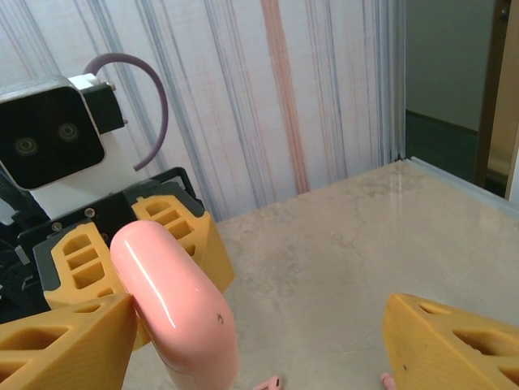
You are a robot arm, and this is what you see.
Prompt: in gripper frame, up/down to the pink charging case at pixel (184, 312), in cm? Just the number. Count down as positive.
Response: -1.0

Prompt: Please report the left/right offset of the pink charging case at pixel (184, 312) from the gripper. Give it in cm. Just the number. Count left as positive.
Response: +2.1

